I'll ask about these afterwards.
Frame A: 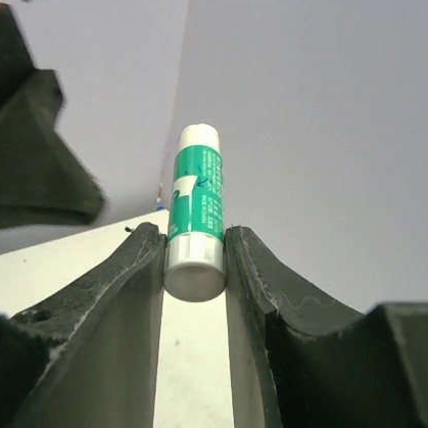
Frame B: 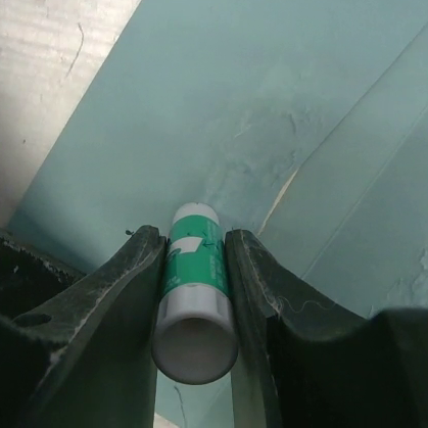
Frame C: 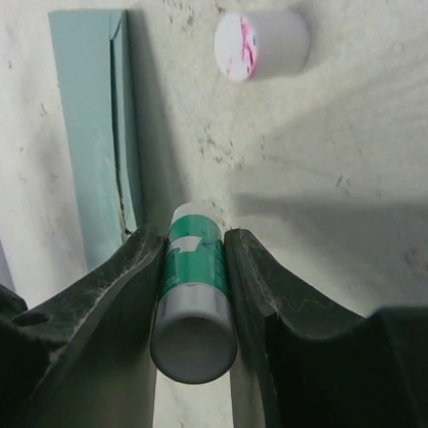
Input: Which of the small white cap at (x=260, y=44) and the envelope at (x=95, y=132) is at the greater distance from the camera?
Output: envelope
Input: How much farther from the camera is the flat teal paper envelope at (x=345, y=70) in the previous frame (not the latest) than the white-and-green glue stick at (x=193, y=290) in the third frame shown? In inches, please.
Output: 2.4
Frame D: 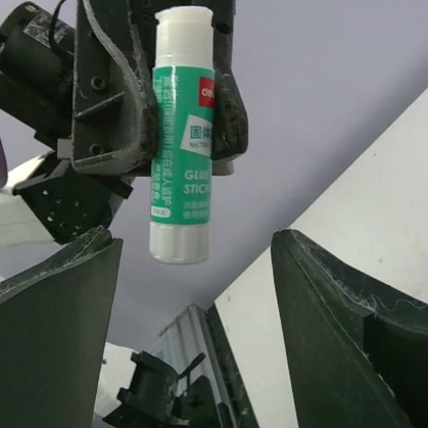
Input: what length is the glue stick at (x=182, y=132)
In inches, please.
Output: 3.2
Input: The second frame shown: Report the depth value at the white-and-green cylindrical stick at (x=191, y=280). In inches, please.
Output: 4.3
